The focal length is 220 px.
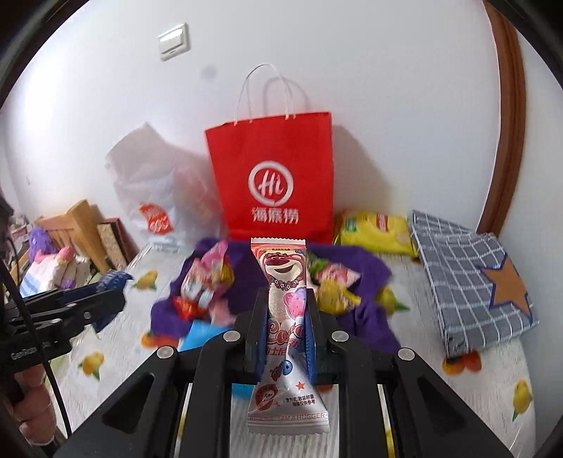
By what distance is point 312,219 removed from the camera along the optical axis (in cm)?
40.2

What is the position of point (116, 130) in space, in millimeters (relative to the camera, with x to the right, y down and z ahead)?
(-527, -340, 455)

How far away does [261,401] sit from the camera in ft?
0.240

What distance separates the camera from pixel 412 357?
6.2 centimetres

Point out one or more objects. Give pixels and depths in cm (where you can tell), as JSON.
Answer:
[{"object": "pink bear snack packet", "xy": [283, 317], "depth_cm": 10.0}, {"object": "switch plate", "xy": [173, 41]}, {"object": "purple cloth", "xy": [369, 317], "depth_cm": 27.2}]

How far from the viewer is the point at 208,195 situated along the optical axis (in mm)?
471

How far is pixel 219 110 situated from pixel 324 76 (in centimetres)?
23.8

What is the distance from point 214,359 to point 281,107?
45.3cm

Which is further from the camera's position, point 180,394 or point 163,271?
point 163,271

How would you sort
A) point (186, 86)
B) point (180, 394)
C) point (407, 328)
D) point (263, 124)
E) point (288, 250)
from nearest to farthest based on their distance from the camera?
point (180, 394)
point (288, 250)
point (407, 328)
point (263, 124)
point (186, 86)

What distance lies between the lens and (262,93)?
376 millimetres

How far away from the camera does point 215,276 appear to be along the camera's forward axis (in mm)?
297

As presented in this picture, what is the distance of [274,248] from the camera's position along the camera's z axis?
5.39 inches

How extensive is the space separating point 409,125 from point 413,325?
388mm

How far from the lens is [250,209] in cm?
42.6

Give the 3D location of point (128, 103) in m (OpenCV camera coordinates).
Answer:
(-0.445, -0.387, 0.400)

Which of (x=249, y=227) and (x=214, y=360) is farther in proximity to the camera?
(x=249, y=227)

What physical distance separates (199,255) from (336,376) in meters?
0.396
